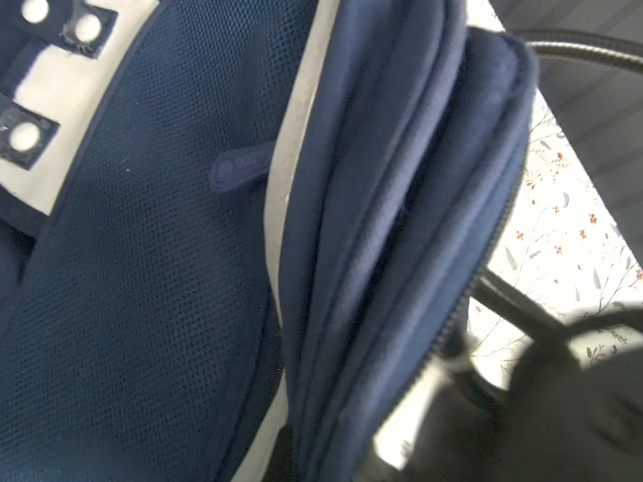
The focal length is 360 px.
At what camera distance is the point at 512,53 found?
7.6 cm

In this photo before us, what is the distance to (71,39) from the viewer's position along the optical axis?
19.2 centimetres

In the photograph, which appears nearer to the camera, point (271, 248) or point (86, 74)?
point (271, 248)

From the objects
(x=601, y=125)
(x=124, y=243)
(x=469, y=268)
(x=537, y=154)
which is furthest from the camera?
(x=601, y=125)

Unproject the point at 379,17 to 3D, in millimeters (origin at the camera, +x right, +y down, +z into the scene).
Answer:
(15, -55, 96)

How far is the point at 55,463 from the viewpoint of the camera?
0.13 meters

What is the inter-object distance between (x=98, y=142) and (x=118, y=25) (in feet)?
0.26

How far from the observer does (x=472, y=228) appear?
0.07 meters

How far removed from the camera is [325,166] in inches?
3.59

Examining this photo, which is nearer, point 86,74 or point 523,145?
point 523,145

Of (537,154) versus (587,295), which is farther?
(537,154)

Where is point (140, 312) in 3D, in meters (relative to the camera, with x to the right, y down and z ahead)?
(-0.071, 0.026, 0.140)

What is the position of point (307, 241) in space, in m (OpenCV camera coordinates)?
(-0.004, 0.000, 0.089)

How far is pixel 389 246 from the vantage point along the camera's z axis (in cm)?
7.5

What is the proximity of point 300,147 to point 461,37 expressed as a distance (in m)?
0.04

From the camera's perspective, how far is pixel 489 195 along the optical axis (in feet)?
0.23

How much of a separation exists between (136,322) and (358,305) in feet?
0.34

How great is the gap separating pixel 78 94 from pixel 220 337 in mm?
151

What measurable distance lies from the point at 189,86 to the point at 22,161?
0.341 ft

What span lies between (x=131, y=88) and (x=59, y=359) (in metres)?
0.11

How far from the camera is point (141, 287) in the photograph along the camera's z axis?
0.14 metres

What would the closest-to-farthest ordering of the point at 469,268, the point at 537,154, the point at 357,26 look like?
the point at 469,268 < the point at 357,26 < the point at 537,154

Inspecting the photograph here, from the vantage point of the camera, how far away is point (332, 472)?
0.215 feet
